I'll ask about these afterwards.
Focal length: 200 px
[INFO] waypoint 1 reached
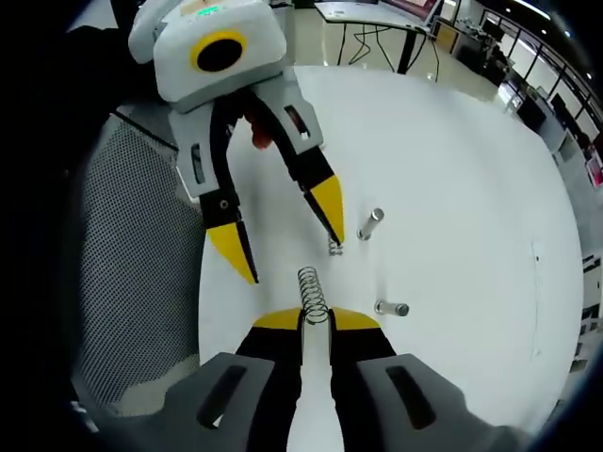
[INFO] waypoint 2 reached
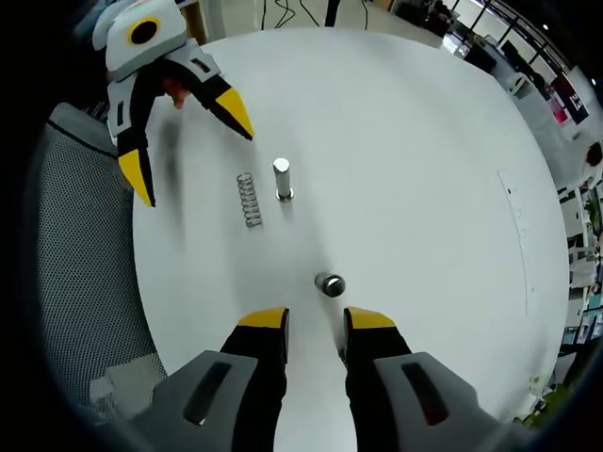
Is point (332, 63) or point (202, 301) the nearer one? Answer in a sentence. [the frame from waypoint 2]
Of point (332, 63) and point (202, 301), the shallower in depth is point (202, 301).
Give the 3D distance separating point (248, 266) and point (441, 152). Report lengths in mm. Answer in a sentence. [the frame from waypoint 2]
The Euclidean distance from point (248, 266) to point (441, 152) measures 288 millimetres.
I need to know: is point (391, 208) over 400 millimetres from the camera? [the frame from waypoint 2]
No.
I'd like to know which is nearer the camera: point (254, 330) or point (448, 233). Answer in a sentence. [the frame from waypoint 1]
Out of point (254, 330) and point (448, 233), closest to the camera is point (254, 330).
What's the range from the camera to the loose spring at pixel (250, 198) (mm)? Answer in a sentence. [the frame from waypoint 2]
The distance between the lens and the loose spring at pixel (250, 198) is 186 millimetres.
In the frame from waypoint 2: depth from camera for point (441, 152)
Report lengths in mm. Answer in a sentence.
The z-distance from the camera to point (441, 152) is 227 millimetres.
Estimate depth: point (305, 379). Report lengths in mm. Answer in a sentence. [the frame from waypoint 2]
The depth at point (305, 379) is 148 millimetres.
